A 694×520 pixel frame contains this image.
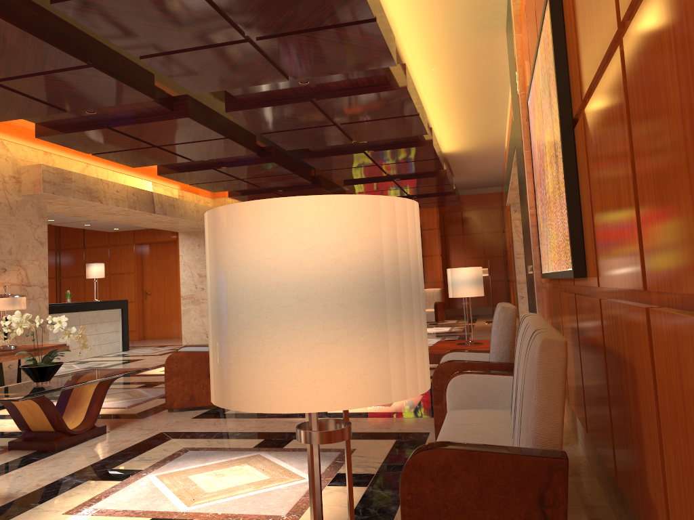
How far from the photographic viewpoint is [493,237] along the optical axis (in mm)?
19747

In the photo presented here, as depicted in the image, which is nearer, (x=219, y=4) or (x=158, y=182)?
(x=219, y=4)

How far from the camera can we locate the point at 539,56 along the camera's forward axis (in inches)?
144

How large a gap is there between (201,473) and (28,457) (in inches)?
63.9

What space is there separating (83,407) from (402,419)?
2776 millimetres

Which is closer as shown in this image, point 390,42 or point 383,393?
point 383,393

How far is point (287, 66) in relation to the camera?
18.8ft

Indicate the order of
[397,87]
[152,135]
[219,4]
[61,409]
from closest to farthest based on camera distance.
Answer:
1. [219,4]
2. [61,409]
3. [397,87]
4. [152,135]

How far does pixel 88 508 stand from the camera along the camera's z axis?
132 inches

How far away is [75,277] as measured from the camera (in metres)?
17.0

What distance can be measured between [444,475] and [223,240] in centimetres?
152

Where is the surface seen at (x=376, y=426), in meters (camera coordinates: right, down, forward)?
(0.24, 1.56, 4.92)

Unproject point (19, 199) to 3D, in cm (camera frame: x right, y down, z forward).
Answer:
(-470, -53, 862)

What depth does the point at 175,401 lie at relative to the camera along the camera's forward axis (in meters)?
5.97

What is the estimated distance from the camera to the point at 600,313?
8.34 feet

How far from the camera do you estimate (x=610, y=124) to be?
6.70 ft

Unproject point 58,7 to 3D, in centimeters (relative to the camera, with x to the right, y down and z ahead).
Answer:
(-209, -165, 435)

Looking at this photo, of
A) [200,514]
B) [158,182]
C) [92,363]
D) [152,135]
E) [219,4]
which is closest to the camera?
[200,514]

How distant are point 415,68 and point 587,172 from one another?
6.28m

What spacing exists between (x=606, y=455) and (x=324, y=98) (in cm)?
506

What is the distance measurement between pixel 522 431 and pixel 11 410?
4306mm

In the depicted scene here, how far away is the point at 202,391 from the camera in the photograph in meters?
6.01

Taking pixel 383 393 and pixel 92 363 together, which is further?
pixel 92 363
